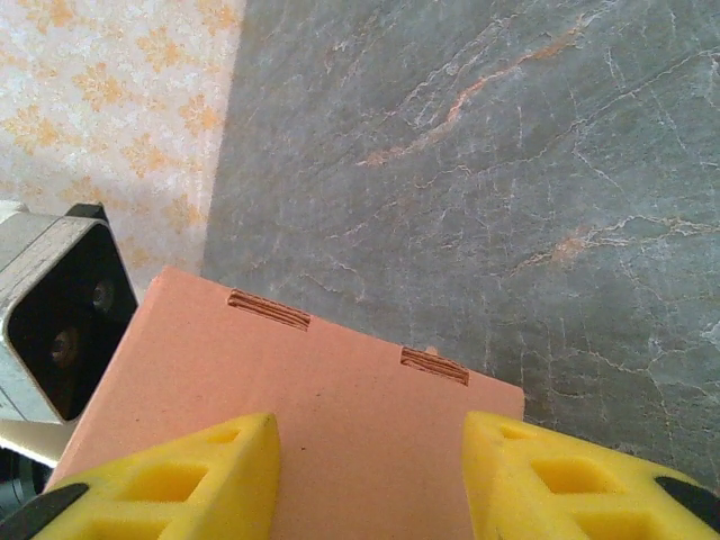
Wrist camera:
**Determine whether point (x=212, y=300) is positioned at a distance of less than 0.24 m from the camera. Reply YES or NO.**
YES.

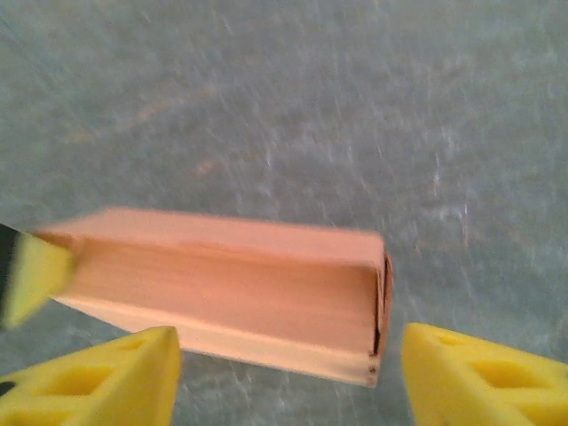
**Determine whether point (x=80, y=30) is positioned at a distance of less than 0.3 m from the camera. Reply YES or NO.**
NO.

